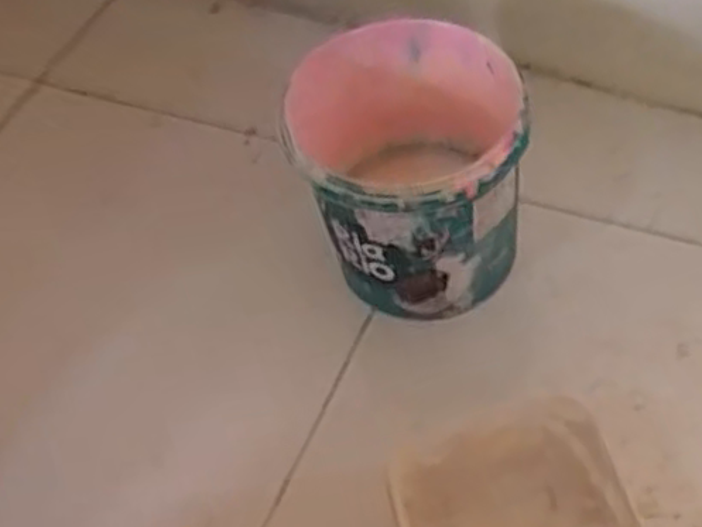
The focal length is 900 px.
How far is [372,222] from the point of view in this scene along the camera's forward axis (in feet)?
2.017

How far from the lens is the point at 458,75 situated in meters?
0.677

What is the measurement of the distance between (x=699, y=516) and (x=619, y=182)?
0.308 meters

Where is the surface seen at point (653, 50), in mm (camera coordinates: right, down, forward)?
(265, -188, 771)

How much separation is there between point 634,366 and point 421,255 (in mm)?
182

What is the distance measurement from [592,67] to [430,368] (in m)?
0.333

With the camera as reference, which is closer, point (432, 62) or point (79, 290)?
point (432, 62)

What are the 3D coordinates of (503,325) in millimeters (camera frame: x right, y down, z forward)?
(119, 48, 695)

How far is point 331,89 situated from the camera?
2.255 feet

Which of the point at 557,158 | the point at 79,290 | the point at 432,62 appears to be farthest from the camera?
the point at 79,290

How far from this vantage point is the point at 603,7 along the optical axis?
0.769 metres

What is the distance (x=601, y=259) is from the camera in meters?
0.718

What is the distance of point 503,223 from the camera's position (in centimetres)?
66.8

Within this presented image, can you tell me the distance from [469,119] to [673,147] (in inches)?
7.90

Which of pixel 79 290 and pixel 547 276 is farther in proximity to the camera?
pixel 79 290

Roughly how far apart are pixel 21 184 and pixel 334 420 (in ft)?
1.488

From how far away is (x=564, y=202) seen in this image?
2.496 ft

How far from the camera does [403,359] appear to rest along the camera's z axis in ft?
2.294

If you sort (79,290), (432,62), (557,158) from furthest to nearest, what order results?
(79,290) → (557,158) → (432,62)

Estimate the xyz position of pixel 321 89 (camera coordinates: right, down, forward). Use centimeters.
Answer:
(-1.7, -12.5, 68.2)

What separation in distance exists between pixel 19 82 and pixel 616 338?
0.646 metres

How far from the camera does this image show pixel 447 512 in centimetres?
60.2

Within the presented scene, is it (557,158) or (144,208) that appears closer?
(557,158)
